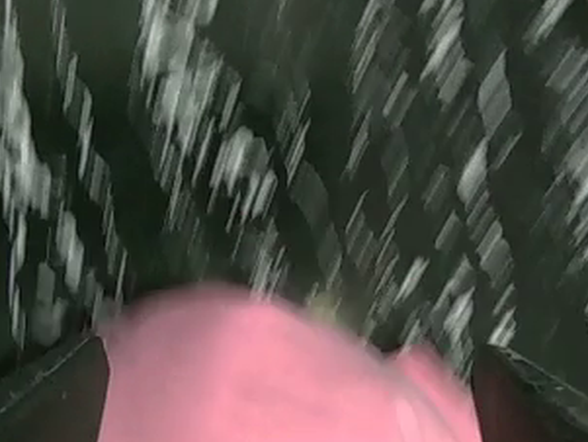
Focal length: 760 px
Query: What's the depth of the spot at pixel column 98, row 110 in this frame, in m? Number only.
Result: 0.477
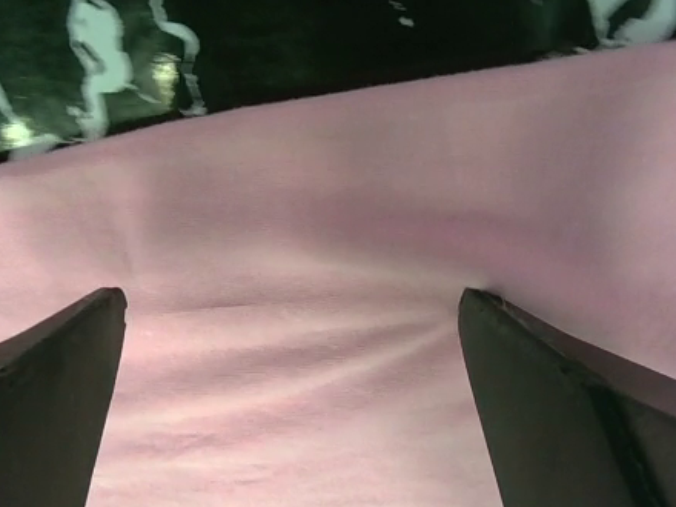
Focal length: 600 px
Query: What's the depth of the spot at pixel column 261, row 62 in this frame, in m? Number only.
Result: 0.123
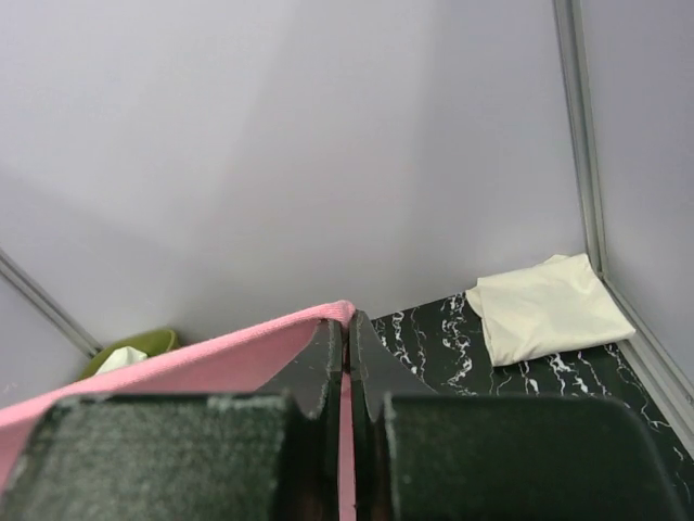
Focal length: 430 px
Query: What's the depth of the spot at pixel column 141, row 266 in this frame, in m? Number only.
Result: 0.942
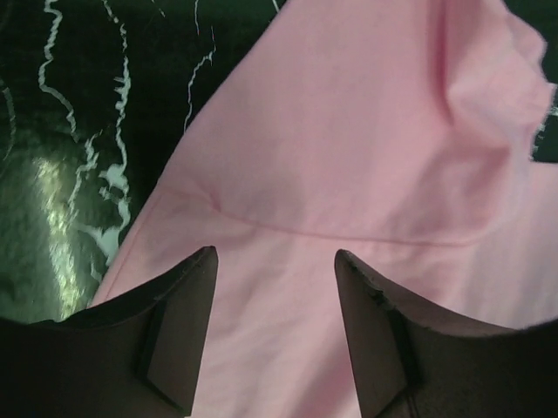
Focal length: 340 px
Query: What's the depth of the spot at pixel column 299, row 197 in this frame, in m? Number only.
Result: 0.178
